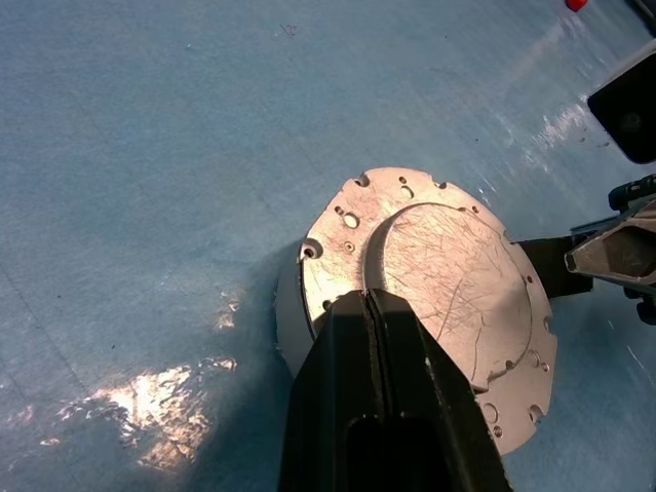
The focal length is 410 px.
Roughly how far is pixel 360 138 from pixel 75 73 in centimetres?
12.3

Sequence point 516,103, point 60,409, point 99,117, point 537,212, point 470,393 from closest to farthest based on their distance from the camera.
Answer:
point 470,393
point 60,409
point 99,117
point 537,212
point 516,103

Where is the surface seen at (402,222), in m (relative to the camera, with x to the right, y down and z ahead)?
(0.023, -0.007, 0.122)

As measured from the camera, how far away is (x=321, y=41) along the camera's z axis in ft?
0.73

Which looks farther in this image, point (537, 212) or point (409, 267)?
point (537, 212)

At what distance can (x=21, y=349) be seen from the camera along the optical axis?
3.98 inches

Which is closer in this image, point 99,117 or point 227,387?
point 227,387

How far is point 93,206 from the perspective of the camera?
0.13 metres

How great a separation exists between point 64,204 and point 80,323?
3.9cm

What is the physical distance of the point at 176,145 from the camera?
15.1cm

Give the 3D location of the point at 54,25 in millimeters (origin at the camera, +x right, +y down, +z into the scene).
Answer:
(-104, -84, 152)

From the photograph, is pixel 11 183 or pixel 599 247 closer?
pixel 11 183

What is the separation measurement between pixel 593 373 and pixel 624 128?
0.401 ft

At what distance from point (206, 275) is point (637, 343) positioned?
9.81 inches

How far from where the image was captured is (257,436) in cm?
11.7

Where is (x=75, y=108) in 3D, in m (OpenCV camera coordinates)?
(-0.089, -0.048, 0.140)

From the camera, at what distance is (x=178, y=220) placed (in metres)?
0.14

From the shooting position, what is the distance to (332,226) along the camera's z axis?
115 mm

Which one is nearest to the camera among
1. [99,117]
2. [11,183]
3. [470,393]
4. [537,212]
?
[470,393]

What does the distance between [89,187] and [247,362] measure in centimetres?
7.6

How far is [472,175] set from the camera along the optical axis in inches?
9.27

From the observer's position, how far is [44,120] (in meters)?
0.13

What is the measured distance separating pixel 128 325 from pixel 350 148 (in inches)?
4.98
